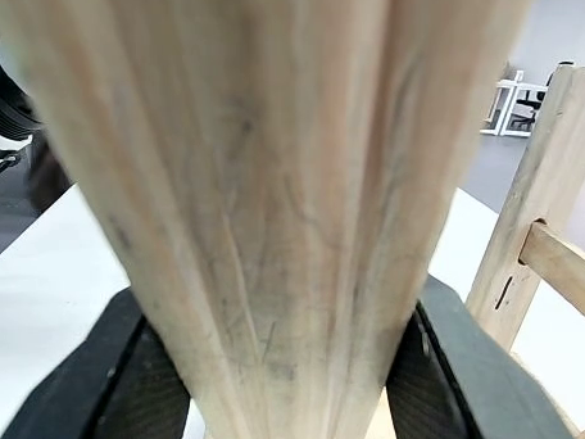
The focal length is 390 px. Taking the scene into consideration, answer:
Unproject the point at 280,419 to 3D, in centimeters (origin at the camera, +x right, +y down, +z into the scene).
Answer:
(-0.2, 4.1, 7.7)

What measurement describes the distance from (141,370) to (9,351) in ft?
1.039

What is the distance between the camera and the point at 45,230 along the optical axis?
0.471m

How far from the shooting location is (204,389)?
0.073 metres

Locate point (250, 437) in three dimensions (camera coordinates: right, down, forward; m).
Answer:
(-0.009, 0.048, 0.083)

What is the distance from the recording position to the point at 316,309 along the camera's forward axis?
0.060m

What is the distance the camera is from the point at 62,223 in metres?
0.490

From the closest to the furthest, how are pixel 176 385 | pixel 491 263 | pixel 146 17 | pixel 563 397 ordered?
1. pixel 146 17
2. pixel 176 385
3. pixel 491 263
4. pixel 563 397

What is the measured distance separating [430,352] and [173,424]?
0.049 meters

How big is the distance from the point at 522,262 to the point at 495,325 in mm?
44

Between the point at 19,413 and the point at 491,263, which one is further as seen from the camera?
the point at 491,263

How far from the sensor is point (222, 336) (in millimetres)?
62

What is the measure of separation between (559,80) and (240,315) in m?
0.217

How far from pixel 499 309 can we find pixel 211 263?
0.241m

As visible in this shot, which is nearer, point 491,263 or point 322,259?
point 322,259

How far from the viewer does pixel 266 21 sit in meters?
0.041

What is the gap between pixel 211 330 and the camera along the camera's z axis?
0.202 ft

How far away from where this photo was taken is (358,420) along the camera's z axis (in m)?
0.084

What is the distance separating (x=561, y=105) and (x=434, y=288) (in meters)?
0.181

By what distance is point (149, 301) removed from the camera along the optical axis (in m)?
0.060

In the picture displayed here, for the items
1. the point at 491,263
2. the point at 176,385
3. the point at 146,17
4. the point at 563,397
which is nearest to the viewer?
the point at 146,17

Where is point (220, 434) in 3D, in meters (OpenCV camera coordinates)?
(-0.017, 0.049, 0.086)

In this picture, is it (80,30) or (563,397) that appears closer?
(80,30)
